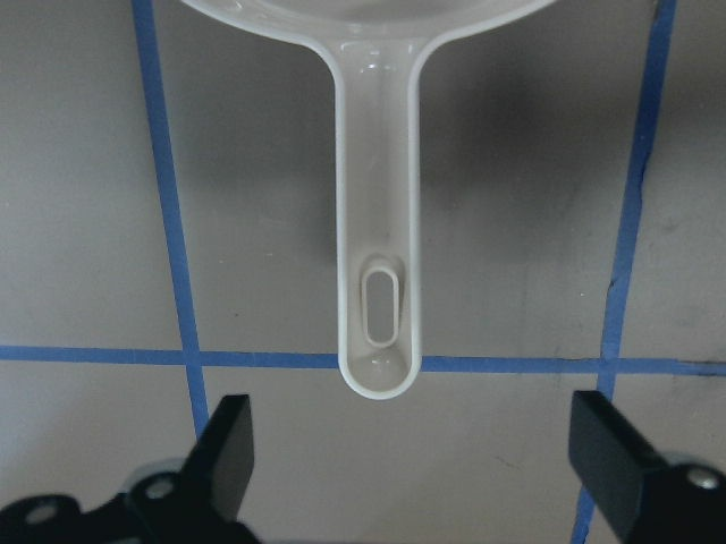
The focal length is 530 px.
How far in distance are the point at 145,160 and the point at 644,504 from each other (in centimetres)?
26.6

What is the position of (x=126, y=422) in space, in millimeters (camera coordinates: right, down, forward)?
(-154, 95, 331)

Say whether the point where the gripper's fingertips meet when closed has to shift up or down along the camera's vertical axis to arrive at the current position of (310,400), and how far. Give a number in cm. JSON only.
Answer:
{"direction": "down", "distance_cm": 4.0}

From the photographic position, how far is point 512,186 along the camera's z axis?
268 mm

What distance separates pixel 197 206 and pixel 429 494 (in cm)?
22.6

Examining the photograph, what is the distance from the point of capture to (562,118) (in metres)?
0.255

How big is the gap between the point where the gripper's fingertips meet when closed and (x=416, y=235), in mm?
68

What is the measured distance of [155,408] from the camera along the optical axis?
0.326 m

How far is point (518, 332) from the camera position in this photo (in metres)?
0.295

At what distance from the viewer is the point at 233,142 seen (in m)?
0.268

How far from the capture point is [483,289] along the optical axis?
0.944ft

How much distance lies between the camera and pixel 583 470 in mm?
135

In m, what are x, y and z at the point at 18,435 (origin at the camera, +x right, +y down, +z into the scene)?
(-0.227, 0.107, 0.339)

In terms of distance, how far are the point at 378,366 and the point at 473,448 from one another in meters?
0.150

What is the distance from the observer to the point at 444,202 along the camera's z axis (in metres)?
0.272

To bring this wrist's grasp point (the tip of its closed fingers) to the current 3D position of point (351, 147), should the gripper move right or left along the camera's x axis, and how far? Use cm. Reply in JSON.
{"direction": "left", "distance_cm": 1.9}

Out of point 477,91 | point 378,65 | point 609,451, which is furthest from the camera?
point 477,91

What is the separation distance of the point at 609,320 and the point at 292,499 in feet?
0.742

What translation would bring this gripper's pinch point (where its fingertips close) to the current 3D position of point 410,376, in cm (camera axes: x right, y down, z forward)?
(0.3, 0.1, 3.7)

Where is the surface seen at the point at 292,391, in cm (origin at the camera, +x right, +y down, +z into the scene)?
(-4.8, 7.2, 31.7)

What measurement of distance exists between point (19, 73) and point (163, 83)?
73 mm

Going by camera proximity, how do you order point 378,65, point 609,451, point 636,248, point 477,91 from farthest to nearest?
point 636,248 → point 477,91 → point 378,65 → point 609,451

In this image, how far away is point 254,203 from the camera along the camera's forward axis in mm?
278

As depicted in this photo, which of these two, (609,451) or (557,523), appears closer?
(609,451)

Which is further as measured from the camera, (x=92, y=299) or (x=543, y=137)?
(x=92, y=299)

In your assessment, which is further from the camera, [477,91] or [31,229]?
[31,229]

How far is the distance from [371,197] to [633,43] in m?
0.148
